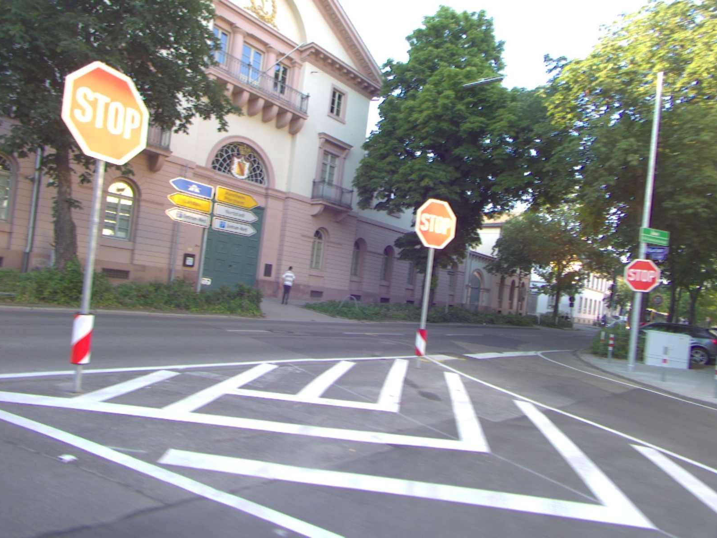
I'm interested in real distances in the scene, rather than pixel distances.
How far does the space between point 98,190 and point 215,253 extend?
5920 mm

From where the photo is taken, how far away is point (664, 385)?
36.8 ft

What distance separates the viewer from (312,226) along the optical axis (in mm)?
24922

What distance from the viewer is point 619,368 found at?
13.7m

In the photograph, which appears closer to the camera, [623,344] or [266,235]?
[623,344]

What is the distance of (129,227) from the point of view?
59.0 feet

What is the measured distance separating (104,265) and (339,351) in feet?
39.9

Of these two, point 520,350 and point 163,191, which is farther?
point 163,191

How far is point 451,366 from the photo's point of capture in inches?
376

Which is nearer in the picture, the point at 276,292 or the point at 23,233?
the point at 23,233

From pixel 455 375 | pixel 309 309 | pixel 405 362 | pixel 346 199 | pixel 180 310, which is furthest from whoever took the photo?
pixel 346 199

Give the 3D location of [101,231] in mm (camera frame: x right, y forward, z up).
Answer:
(-9953, 16817, 1404)

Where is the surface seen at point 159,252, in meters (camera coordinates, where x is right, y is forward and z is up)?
(-8.47, 18.55, 0.67)

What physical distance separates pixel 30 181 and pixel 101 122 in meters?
14.5

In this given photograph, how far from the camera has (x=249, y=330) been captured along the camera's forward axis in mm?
10780

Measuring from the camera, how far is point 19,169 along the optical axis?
15462mm

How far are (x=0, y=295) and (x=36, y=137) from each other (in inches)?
155

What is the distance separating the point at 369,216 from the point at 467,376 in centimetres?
2148

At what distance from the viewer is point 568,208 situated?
39.6 metres

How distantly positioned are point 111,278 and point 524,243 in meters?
28.5

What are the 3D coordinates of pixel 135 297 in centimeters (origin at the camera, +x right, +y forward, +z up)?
(-667, 1299, -83)

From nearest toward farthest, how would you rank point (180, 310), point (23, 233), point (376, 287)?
point (180, 310) → point (23, 233) → point (376, 287)

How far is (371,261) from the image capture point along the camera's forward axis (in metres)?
29.8
